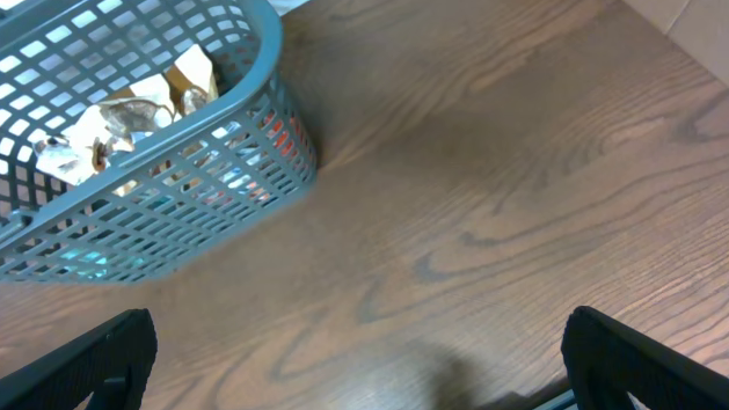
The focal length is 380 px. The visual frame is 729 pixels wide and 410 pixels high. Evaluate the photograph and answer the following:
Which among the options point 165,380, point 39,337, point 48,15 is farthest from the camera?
point 39,337

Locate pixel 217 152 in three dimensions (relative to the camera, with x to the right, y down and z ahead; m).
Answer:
(-0.147, -0.053, 0.373)

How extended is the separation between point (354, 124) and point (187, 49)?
0.893 feet

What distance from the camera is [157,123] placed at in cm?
49.6

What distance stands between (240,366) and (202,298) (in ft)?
0.39

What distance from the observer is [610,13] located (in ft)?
1.87

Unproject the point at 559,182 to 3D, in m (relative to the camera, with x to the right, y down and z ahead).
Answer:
(0.260, -0.030, 0.501)

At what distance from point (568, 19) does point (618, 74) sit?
122 millimetres

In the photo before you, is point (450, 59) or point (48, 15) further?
point (450, 59)

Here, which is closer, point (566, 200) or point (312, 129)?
point (566, 200)

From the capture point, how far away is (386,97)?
602mm

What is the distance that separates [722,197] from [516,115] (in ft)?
0.86

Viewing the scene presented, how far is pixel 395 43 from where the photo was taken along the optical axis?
0.63 meters

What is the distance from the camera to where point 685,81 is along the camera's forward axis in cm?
51.0

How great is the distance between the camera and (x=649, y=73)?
0.53 m

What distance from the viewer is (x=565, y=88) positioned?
0.54 metres

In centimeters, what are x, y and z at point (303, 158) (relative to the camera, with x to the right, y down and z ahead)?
(-8.0, -6.1, 48.8)

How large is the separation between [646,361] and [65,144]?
67.9 cm

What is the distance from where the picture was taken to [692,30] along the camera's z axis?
504mm

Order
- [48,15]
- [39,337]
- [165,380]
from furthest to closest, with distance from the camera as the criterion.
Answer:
[39,337], [165,380], [48,15]

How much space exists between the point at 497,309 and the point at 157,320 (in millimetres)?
484

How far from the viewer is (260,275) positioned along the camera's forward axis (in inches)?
21.45

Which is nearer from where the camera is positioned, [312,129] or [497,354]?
[497,354]
